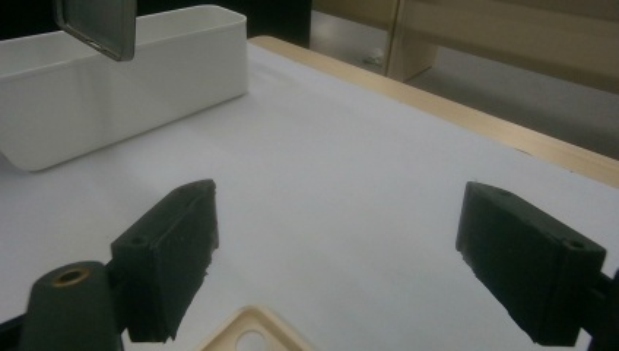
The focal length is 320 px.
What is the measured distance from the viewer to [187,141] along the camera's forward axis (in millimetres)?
344

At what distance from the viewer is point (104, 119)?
313 millimetres

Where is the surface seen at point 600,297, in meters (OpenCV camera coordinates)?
(0.056, 0.023, 0.061)

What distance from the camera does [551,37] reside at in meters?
1.284

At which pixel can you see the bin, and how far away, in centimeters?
(124, 81), 30.9 centimeters

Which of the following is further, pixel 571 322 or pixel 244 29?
pixel 244 29

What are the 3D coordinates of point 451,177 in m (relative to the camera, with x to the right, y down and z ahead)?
(0.138, 0.003, 0.306)

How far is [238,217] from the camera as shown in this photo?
26.6 cm

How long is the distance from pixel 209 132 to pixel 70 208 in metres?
0.149

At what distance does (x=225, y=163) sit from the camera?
12.52 inches

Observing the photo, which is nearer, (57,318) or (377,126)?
(57,318)

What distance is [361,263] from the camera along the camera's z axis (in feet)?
0.766

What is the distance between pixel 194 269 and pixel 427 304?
7.05 inches

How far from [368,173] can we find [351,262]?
0.104 m

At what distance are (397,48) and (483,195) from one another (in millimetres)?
1920

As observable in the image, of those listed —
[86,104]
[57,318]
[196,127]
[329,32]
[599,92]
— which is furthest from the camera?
[329,32]

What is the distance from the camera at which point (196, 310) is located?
8.08 inches

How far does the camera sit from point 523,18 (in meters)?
1.315
